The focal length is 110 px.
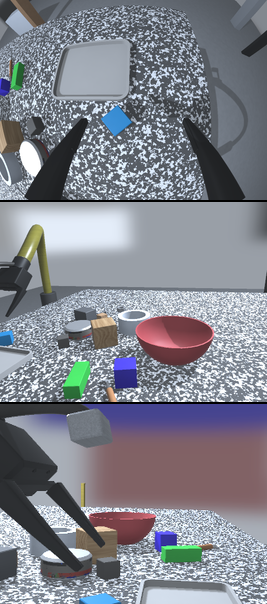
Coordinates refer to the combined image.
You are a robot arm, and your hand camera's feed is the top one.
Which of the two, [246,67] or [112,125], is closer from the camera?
[112,125]

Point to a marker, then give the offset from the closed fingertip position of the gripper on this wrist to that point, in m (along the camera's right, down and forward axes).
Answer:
(10, 69), offset (-0.421, -0.123, 0.103)

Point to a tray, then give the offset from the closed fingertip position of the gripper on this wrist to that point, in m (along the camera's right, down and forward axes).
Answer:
(93, 72), offset (-0.078, -0.074, 0.100)

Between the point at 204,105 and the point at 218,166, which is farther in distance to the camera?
the point at 204,105

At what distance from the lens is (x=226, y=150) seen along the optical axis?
896mm

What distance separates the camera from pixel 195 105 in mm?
192

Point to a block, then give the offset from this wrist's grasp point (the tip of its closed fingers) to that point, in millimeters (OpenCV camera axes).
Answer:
[116, 120], offset (-25, 9, 53)

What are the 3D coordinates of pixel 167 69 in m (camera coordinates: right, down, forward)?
(0.066, -0.059, 0.206)

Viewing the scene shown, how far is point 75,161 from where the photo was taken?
0.171 metres

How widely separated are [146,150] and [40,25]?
527 millimetres

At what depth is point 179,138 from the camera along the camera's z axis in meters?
0.181

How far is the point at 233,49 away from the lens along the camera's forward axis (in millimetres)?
1179

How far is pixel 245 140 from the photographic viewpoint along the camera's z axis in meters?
0.903

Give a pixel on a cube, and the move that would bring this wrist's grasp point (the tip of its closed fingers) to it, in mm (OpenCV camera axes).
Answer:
[35,126], offset (-193, 31, 53)

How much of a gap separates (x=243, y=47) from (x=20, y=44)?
2798 millimetres

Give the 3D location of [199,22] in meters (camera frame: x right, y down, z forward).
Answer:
(1.050, -1.235, 1.263)

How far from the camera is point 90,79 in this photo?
19.9 centimetres

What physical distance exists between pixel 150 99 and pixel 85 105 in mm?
118

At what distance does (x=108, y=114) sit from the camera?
15.7cm

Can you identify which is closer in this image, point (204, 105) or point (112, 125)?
point (112, 125)

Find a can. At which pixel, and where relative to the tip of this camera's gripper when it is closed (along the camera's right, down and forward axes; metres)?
(33, 155), offset (-0.196, 0.089, 0.035)

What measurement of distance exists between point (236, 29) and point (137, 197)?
9.739 ft
